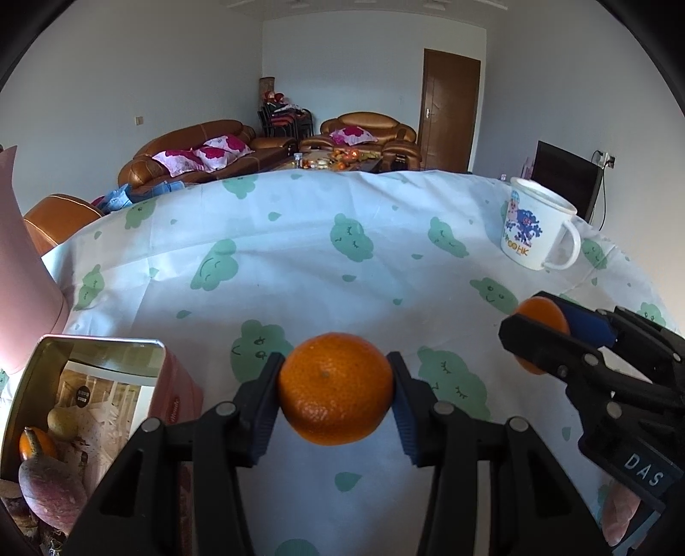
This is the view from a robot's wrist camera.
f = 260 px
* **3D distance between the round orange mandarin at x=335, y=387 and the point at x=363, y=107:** 428.0 centimetres
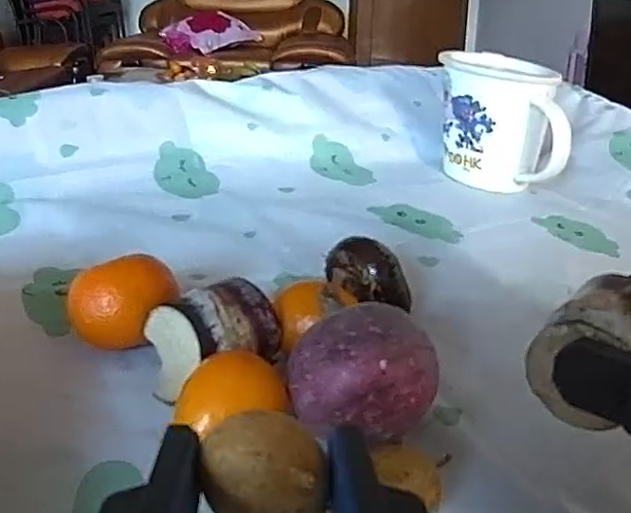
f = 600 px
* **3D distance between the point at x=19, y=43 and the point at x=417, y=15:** 290.2 centimetres
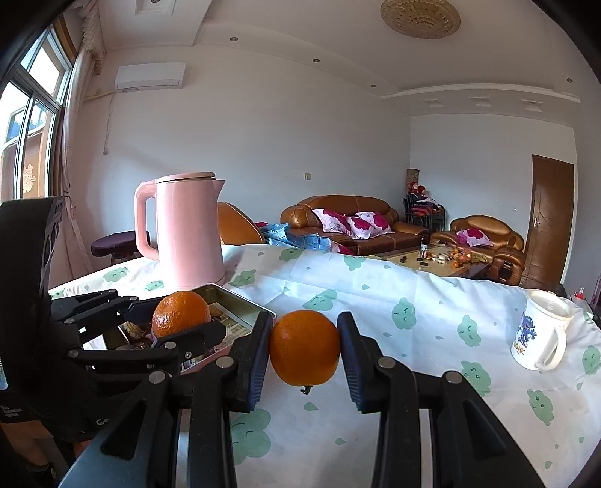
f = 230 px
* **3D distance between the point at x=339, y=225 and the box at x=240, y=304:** 230.1 centimetres
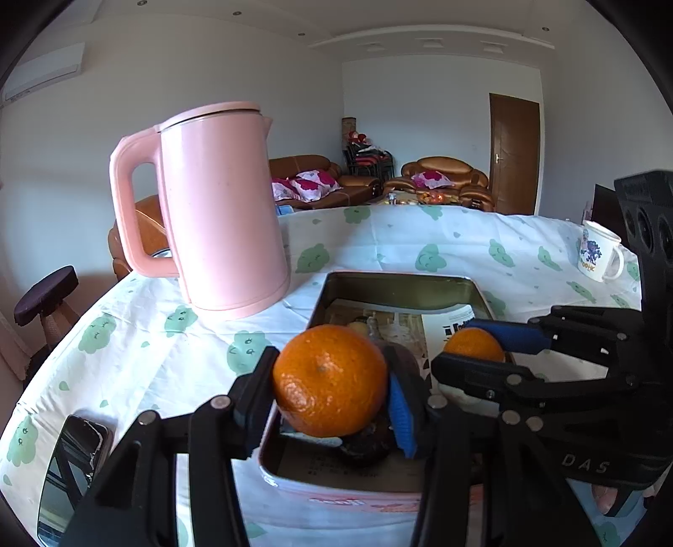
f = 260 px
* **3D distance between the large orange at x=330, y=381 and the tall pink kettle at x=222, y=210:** 20.4 centimetres
